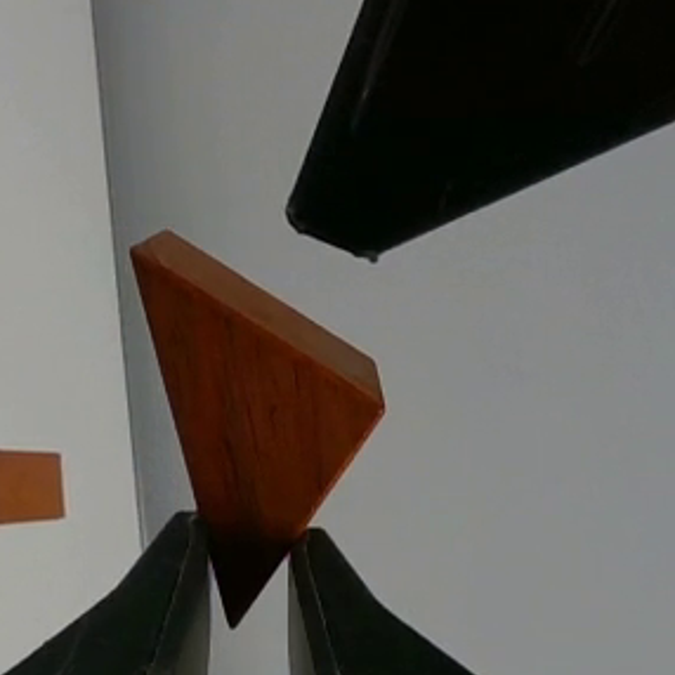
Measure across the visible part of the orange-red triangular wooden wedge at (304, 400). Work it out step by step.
Actual size ≈ 2.9 cm
Edges: (177, 434), (378, 382)
Apparent size = √((378 - 177)² + (434 - 382)²) = 208 px
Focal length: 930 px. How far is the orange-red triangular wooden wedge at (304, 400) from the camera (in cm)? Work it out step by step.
Distance = focal length × actual size / apparent size = 930 × 2.9 / 208 = 13.0 cm
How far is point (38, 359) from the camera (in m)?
0.561
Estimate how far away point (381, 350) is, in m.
0.716
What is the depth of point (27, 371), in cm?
54.7
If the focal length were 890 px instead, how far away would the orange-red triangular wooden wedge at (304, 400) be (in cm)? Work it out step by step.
Distance = focal length × actual size / apparent size = 890 × 2.9 / 208 = 12.4 cm
